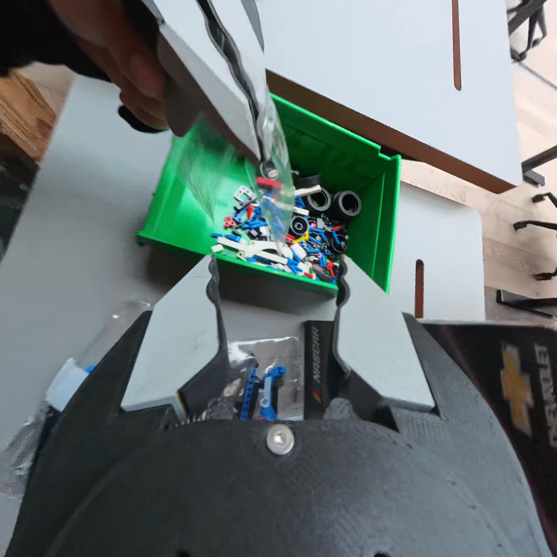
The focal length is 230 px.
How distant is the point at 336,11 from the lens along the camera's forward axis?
0.367m

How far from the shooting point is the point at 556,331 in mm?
112

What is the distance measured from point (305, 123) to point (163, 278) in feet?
0.892

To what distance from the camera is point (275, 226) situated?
0.165 m

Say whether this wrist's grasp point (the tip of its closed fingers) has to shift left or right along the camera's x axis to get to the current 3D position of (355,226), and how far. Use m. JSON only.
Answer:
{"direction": "right", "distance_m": 0.125}

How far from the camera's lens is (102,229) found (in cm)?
29.4

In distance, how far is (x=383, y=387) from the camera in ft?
0.210

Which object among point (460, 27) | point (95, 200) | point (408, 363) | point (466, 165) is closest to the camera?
point (408, 363)

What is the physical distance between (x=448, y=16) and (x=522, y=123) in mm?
2361

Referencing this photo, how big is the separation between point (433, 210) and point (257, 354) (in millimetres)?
447

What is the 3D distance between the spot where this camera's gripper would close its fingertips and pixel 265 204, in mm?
35

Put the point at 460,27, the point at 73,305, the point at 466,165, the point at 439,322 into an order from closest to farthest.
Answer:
the point at 439,322
the point at 73,305
the point at 466,165
the point at 460,27

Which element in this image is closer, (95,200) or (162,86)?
(162,86)

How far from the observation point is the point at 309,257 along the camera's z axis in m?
0.365

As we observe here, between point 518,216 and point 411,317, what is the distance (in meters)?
2.380

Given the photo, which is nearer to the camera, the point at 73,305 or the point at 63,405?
the point at 63,405

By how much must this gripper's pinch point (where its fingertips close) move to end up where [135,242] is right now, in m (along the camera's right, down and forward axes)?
(-0.185, -0.033, 0.151)

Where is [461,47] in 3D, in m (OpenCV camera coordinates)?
(0.364, -0.460, 0.465)

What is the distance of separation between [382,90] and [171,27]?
39.4cm

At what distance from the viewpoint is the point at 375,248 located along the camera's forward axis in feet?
1.051

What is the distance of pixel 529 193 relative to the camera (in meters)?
1.788

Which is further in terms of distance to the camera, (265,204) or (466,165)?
(466,165)

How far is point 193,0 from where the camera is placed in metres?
0.111

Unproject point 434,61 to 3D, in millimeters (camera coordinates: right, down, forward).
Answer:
(288, -399, 430)

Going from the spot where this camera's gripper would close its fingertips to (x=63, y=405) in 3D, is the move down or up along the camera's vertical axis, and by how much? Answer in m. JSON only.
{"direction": "down", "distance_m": 0.142}

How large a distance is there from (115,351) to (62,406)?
0.840ft

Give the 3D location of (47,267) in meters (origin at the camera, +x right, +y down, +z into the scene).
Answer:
(-0.269, -0.013, 0.271)
